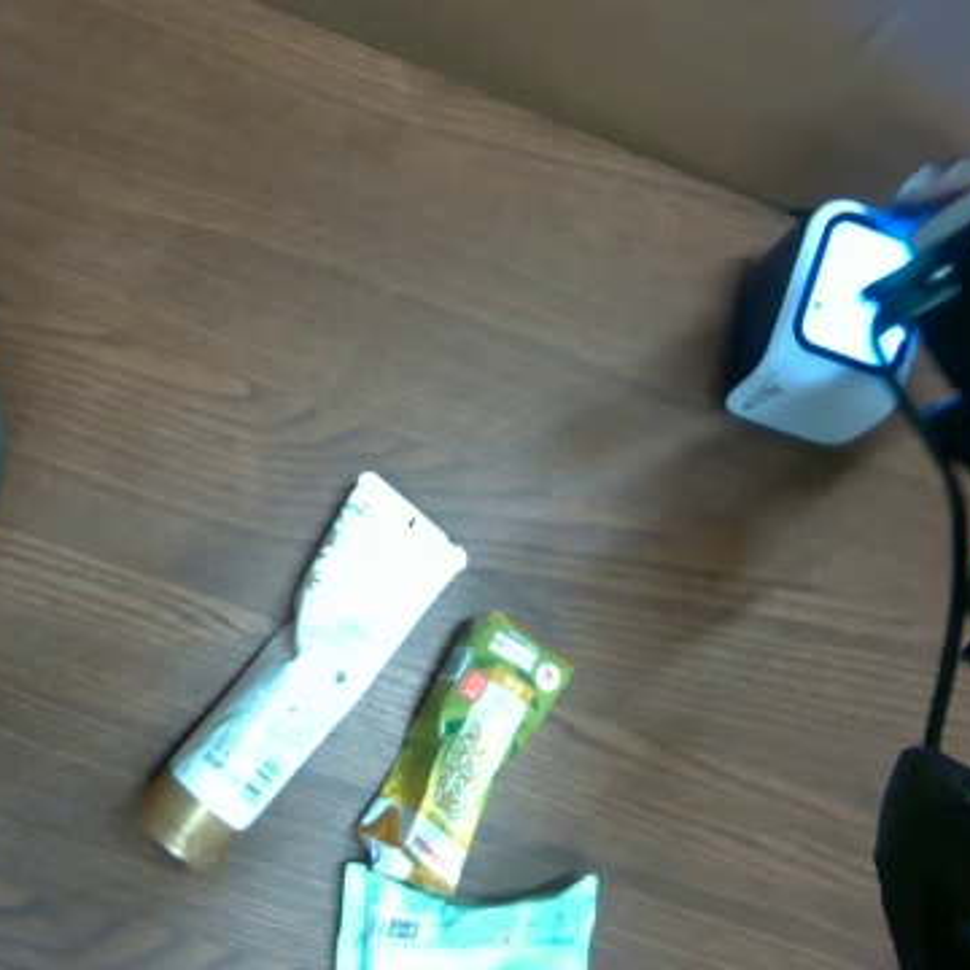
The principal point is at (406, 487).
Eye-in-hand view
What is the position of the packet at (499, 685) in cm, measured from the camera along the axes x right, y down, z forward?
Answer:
(4.7, 9.9, 44.0)
